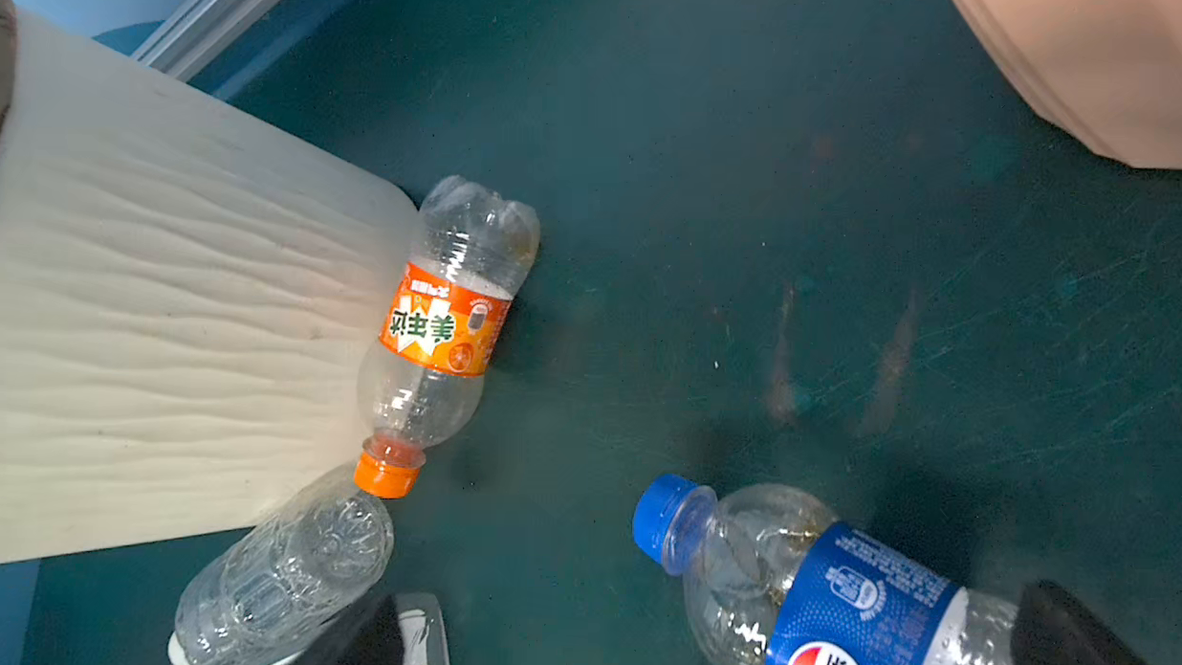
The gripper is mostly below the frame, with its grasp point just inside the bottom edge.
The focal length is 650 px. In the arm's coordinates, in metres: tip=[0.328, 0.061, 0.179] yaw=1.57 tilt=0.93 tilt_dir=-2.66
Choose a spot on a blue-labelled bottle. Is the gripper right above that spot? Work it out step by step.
Blue-labelled bottle: at (829, 624)
Going straight down, the gripper lands at: (896, 549)
Gap right in the image ≈ -0.016 m
Gap up in the image ≈ -0.018 m
Image right, in the arm's axes = (cos(yaw), sin(yaw)) = (cos(1.57), sin(1.57)) = (0.001, 1.000)
Image up, in the arm's axes = (-sin(yaw), cos(yaw)) = (-1.000, 0.001)
Move = gap right * image right + gap up * image up = -0.016 * (0.001, 1.000) + (-0.018) * (-1.000, 0.001) = (0.018, -0.016) m
New position = tip + move = (0.328, 0.061) + (0.018, -0.016) = (0.346, 0.045) m
Distance to move = sqrt(0.018^2 + (-0.016)^2) = 0.024 m
Lined up (within 0.02 m)? 0.024 >= 0.02, so no
